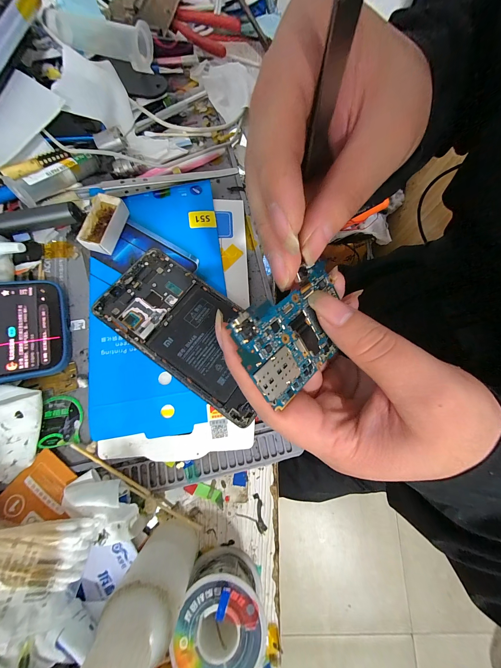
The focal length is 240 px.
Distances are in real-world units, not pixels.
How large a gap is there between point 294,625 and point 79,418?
103.2cm

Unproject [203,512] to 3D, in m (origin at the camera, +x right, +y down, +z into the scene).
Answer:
(-0.035, 0.133, 0.176)

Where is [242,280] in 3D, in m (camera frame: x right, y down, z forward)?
(-0.008, -0.049, 0.216)

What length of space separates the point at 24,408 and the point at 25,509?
0.069 meters

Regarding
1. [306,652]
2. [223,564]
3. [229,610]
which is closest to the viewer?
[229,610]

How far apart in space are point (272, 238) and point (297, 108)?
4.2cm

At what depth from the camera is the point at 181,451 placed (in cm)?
17.8

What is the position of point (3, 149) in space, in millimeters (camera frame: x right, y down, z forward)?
(-226, -169, 217)

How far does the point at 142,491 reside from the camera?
170 millimetres

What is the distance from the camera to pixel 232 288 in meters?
0.212

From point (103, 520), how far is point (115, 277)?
0.180 m

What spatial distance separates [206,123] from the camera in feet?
0.910

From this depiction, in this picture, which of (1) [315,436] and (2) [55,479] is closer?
(1) [315,436]

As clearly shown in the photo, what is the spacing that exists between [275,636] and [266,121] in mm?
285

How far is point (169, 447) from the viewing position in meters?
0.178

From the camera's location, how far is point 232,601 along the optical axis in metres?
0.138

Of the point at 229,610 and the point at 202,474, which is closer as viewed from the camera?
the point at 229,610

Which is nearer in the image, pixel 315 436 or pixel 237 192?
pixel 315 436

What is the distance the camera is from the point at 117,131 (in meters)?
0.228

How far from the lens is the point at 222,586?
0.140m

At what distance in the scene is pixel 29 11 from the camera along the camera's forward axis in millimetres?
222

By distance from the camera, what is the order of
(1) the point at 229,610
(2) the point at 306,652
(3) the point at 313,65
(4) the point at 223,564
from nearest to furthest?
(3) the point at 313,65 < (1) the point at 229,610 < (4) the point at 223,564 < (2) the point at 306,652

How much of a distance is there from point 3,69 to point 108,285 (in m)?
0.228
